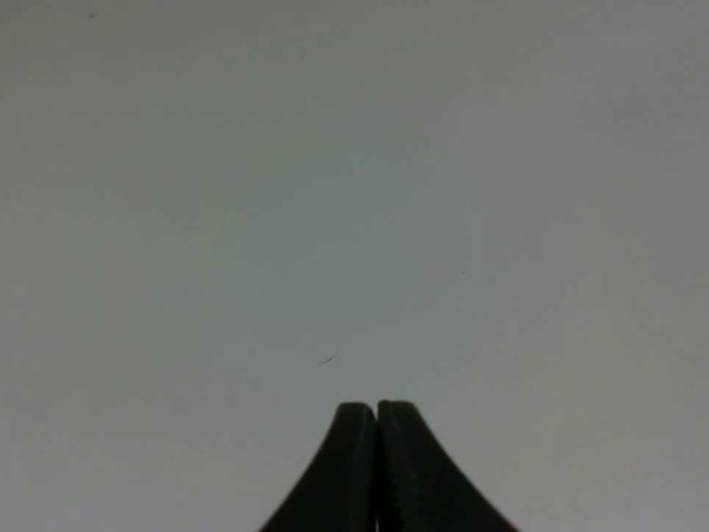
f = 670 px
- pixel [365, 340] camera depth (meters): 0.30
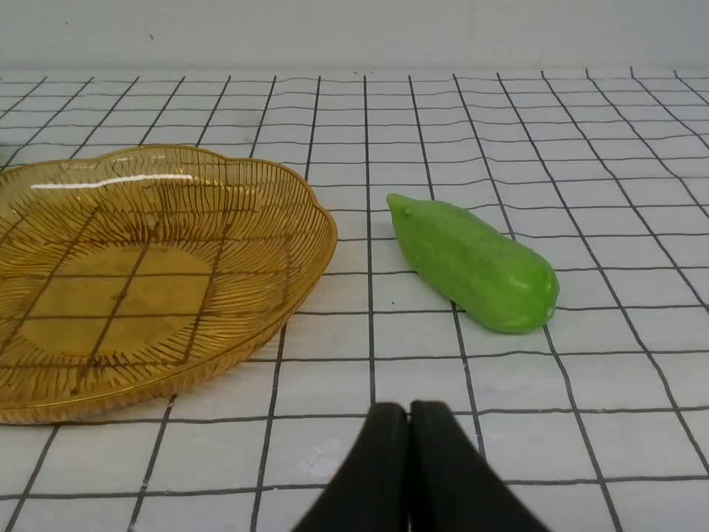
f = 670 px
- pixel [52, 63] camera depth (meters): 0.76
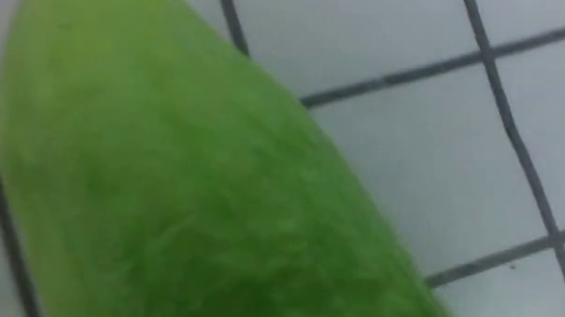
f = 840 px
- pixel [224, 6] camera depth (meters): 0.16
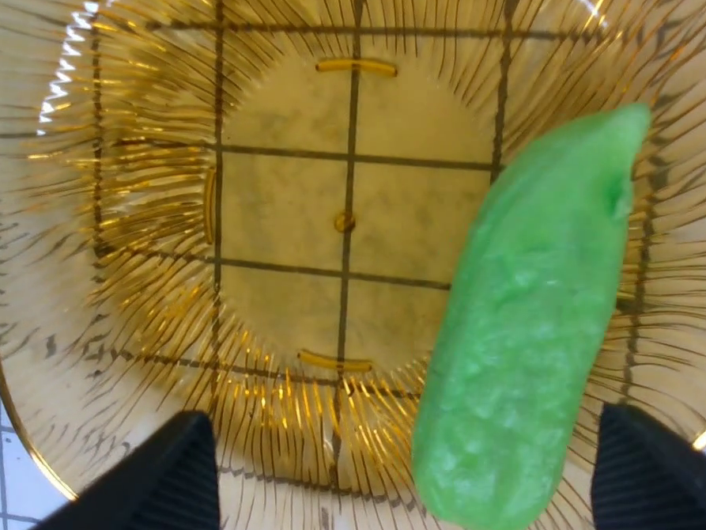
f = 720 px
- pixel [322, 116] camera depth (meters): 0.24
